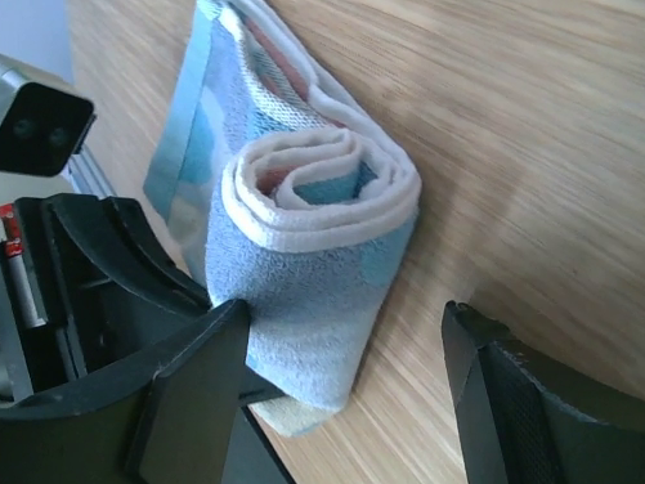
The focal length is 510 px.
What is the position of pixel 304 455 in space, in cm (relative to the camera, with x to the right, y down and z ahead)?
(-0.9, 10.9, 25.5)

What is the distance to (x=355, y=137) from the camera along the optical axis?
0.501ft

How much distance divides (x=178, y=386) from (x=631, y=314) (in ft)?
0.313

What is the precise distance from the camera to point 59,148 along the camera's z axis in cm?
24.0

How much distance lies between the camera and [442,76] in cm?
13.8

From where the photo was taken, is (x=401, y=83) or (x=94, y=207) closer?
(x=401, y=83)

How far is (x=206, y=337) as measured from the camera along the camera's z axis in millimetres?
114

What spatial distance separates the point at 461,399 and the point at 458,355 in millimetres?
12

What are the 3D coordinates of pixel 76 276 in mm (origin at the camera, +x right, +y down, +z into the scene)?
(-99, 14, 208)

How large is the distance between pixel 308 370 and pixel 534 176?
9.6 centimetres

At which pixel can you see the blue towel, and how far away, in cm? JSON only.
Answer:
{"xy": [313, 225], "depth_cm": 13.0}

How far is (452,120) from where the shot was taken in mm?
137

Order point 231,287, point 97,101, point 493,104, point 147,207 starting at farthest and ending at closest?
point 97,101 > point 147,207 > point 231,287 > point 493,104

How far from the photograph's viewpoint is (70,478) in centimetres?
6.0

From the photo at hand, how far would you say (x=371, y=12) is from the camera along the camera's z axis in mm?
156

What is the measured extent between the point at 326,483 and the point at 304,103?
17.8cm

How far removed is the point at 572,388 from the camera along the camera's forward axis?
3.25 inches

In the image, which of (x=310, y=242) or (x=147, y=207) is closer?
(x=310, y=242)
